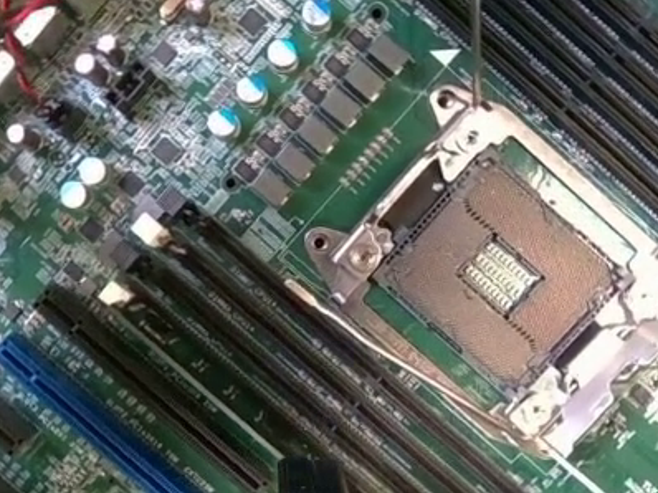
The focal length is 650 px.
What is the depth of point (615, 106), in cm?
18.8
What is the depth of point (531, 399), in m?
0.195
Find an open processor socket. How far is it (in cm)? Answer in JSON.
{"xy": [503, 272], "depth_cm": 19.6}
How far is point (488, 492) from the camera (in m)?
0.200
